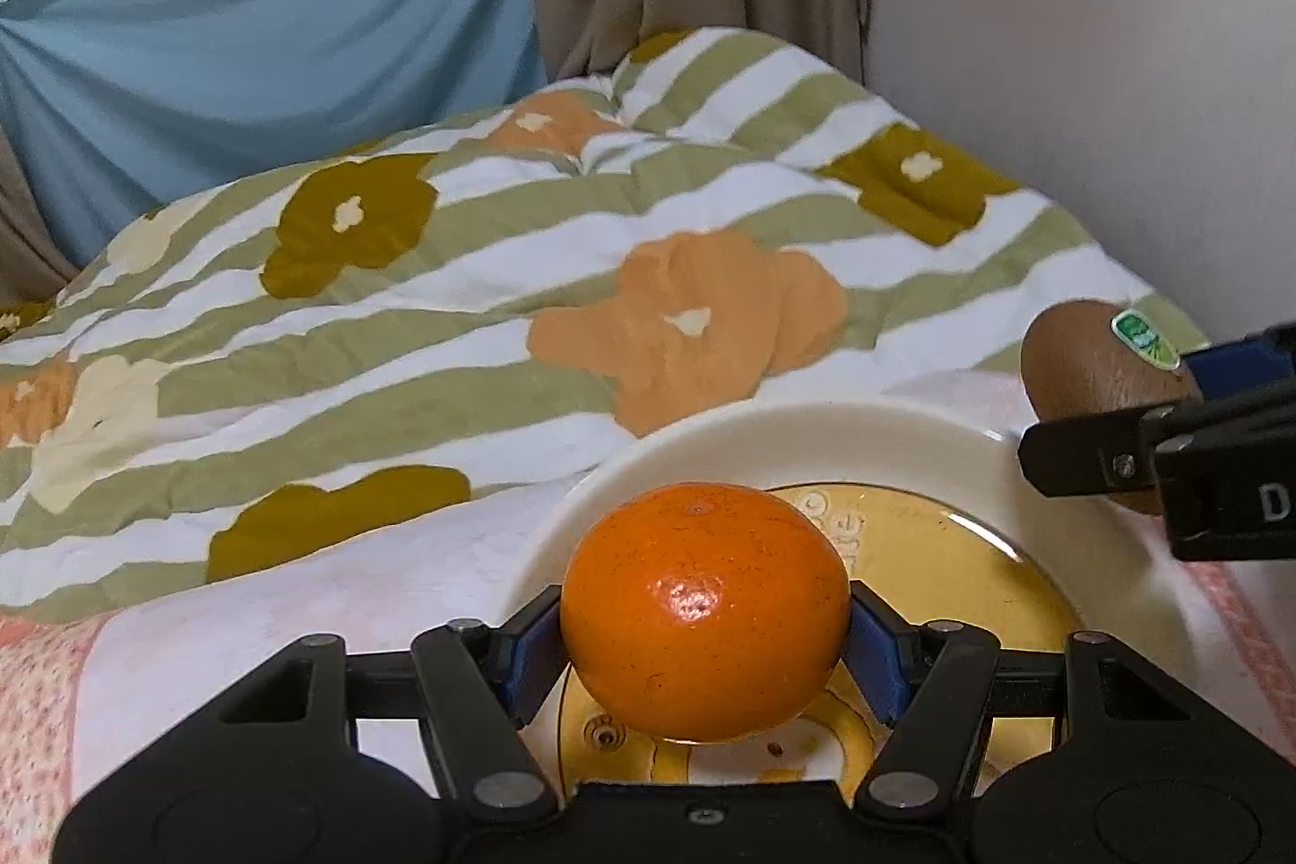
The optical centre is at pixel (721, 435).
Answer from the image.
Suppose the camera sits at the origin with axes x right, y down, z forward. Where, in m, is the orange mandarin?
[0.000, 0.029, 0.117]
position of the kiwi wrt camera, x right, y down, z forward, units m?
[0.093, -0.020, 0.143]
